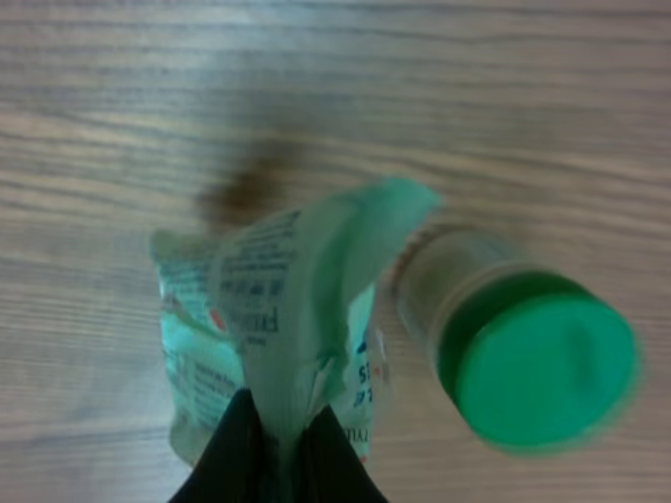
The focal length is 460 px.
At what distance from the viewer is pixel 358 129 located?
0.208m

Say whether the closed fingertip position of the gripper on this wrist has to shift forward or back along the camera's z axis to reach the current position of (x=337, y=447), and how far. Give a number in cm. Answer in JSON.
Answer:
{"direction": "back", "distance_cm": 2.6}

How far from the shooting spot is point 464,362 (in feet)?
0.515

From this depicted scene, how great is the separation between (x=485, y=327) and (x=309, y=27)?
0.455 feet

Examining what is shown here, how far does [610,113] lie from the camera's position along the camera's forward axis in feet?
0.734

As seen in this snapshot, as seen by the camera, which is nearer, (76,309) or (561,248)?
(76,309)

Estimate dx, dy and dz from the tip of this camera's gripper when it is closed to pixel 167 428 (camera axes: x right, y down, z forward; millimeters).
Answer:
(-86, 66, 154)

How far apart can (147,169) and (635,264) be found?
0.829 feet

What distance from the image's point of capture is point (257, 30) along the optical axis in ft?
0.615

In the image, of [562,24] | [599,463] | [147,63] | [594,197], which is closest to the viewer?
[147,63]

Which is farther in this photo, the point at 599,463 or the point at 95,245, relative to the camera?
the point at 599,463

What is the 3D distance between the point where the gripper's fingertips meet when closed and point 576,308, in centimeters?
10.7

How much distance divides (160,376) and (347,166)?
14.8cm

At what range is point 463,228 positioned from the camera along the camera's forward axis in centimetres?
23.2

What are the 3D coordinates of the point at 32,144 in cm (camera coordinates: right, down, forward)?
(-13.5, -4.8, 18.8)

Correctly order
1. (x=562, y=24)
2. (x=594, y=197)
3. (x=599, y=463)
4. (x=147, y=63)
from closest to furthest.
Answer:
(x=147, y=63) → (x=562, y=24) → (x=594, y=197) → (x=599, y=463)

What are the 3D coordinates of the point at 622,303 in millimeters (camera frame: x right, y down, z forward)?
(155, 28, 262)

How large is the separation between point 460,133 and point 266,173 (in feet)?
0.301

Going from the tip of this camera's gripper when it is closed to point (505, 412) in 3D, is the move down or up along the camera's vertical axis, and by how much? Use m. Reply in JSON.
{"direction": "down", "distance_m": 0.021}

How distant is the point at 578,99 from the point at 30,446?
33.8cm

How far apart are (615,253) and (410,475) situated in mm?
173

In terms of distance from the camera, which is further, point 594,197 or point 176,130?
point 594,197

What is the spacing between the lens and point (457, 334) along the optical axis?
0.164m

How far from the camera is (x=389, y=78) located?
203 millimetres

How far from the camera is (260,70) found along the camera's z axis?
19.3cm

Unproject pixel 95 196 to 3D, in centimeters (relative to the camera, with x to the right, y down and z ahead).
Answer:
(-11.2, -2.6, 20.0)

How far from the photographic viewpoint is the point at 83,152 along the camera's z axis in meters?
0.193
